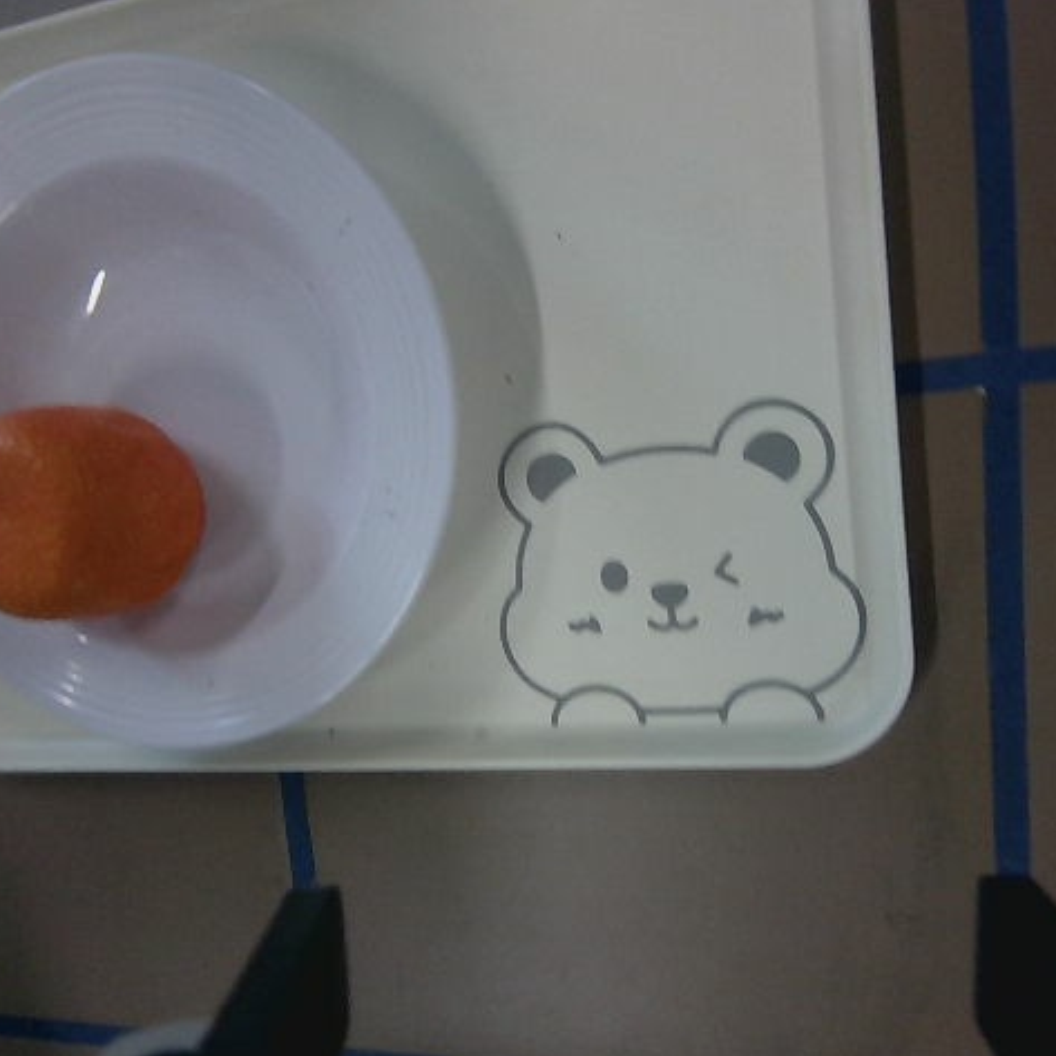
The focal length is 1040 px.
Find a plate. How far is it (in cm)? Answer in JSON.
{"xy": [137, 235], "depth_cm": 34.4}
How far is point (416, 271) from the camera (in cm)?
30.5
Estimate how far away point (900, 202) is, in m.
0.291
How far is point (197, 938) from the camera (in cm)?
40.0
